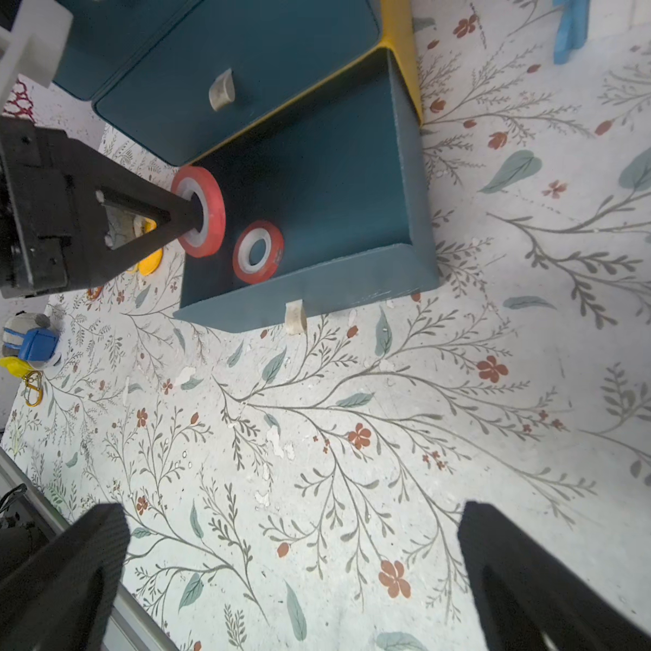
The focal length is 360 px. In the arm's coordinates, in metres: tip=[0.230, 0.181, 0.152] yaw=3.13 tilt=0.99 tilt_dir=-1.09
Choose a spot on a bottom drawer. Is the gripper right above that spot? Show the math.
Bottom drawer: at (323, 172)
Where the gripper would land: (443, 496)
Error right in the picture ≈ -0.066 m
Error up in the picture ≈ 0.234 m
Picture right, in the arm's axes = (cos(yaw), sin(yaw)) = (cos(3.13), sin(3.13)) = (-1.000, 0.012)
Picture up, in the arm's axes = (-sin(yaw), cos(yaw)) = (-0.012, -1.000)
Move = error right × picture right + error up × picture up = -0.066 × (-1.000, 0.012) + 0.234 × (-0.012, -1.000) = (0.063, -0.235) m
Goal = tip + move = (0.230, 0.181) + (0.063, -0.235) = (0.293, -0.054) m
Length of the move = √(0.063² + (-0.235)²) = 0.243 m
Lined up (within 0.02 m)? 0.243 ≥ 0.02, so no
